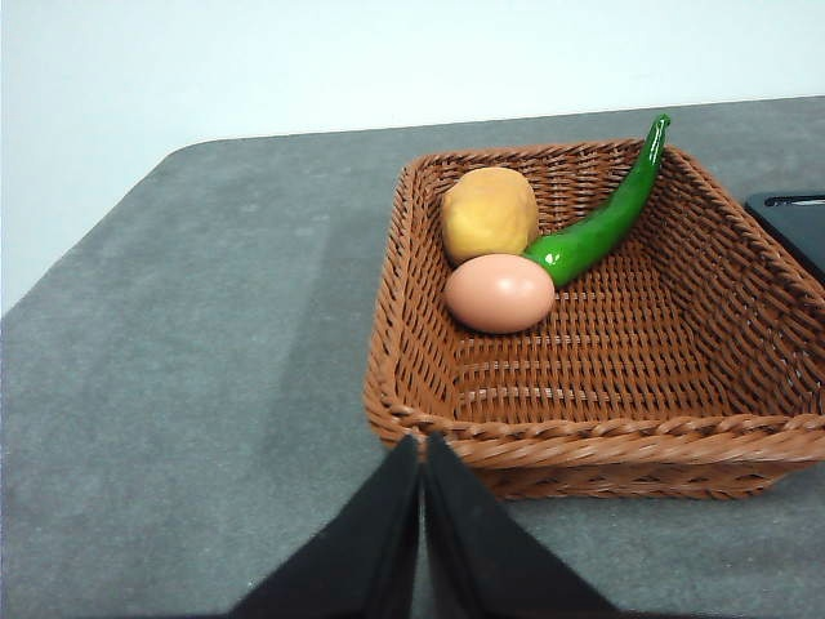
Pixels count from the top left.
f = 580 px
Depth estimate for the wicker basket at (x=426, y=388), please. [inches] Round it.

10 in

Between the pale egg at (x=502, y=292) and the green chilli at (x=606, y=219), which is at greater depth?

The green chilli

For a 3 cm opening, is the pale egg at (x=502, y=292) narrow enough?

No

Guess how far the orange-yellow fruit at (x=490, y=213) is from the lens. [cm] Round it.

35 cm

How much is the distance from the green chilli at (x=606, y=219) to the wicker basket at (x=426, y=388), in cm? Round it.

18 cm

